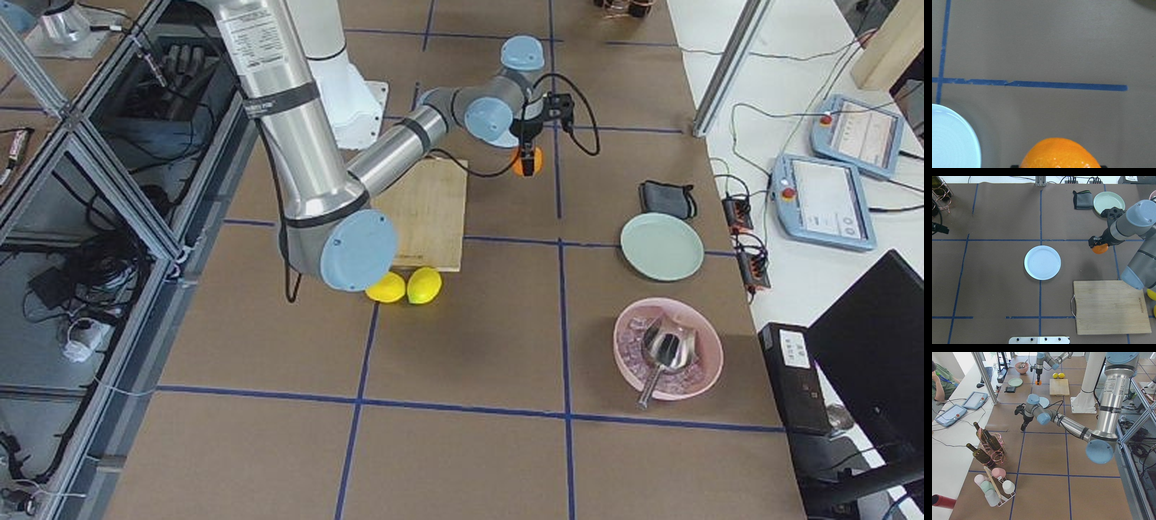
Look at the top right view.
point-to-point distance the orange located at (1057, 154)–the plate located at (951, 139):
22 cm
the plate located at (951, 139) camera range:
28 cm
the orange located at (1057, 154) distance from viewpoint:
14 cm
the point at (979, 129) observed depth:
28 cm
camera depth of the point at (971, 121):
28 cm
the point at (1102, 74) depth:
26 cm
